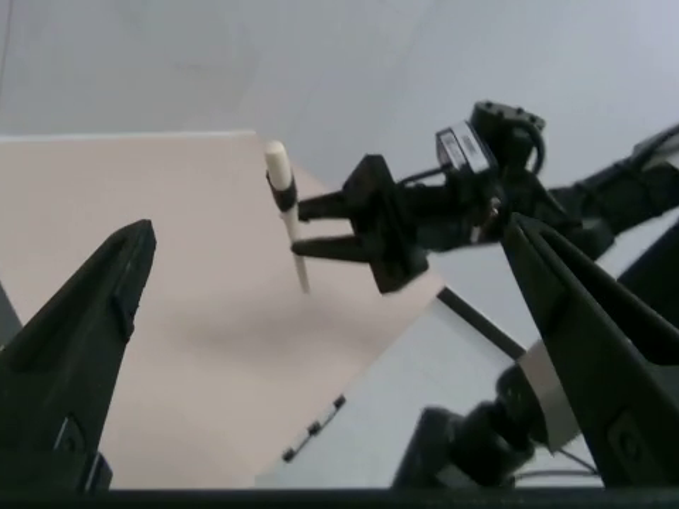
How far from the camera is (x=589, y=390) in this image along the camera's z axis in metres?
0.097

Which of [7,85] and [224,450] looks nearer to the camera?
[224,450]

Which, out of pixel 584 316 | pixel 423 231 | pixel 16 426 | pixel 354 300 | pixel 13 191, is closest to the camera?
pixel 16 426

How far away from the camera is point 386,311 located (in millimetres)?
829

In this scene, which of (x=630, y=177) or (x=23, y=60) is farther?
(x=23, y=60)

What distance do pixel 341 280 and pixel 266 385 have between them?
33.1cm

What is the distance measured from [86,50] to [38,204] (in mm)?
262

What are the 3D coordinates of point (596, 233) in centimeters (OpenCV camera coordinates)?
(20.8, -1.7, 39.4)

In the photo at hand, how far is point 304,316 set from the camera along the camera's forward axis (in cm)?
68.9

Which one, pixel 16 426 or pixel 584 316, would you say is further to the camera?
pixel 584 316

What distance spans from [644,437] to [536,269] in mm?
46

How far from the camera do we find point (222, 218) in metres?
0.786

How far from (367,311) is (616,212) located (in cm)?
44.7

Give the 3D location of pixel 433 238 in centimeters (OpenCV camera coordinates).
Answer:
(7.8, -1.4, 39.6)

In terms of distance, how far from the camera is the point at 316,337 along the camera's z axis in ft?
2.177

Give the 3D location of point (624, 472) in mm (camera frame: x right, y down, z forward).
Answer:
(51, 39, 86)

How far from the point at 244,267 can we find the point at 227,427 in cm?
29.5

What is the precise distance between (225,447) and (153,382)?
0.098m

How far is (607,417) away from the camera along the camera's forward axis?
0.297ft

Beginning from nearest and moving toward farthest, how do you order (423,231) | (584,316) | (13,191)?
(584,316)
(423,231)
(13,191)

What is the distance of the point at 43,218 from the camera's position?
0.555 m

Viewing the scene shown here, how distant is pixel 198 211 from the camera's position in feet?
2.525

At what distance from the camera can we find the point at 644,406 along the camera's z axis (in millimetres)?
80
